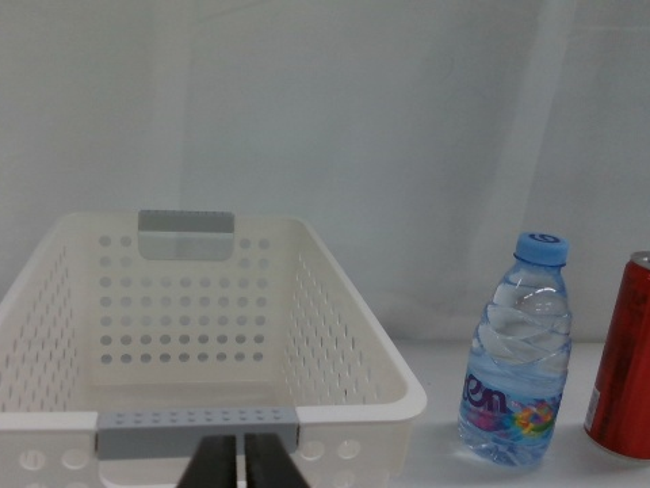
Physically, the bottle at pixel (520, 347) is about 16 centimetres in length.
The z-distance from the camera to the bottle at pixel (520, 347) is 40 centimetres.
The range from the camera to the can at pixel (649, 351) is 43 centimetres.
